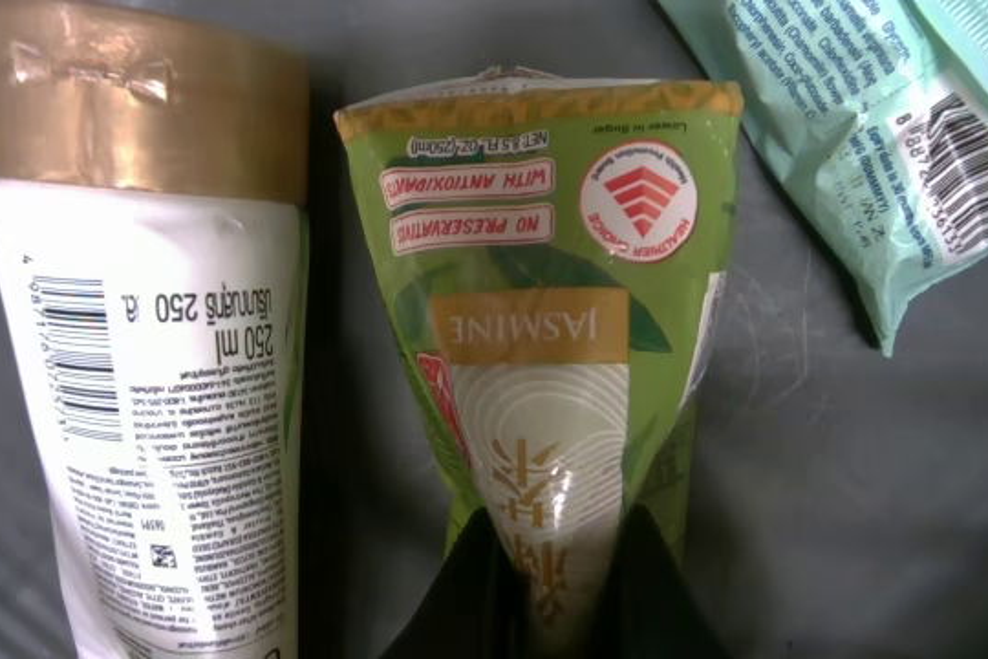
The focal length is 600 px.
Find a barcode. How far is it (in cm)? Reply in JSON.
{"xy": [70, 299], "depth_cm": 8.7}
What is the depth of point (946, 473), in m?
0.12
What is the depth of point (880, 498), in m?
0.12
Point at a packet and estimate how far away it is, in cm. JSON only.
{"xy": [935, 121], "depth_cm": 8.6}
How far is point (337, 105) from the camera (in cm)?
12.3
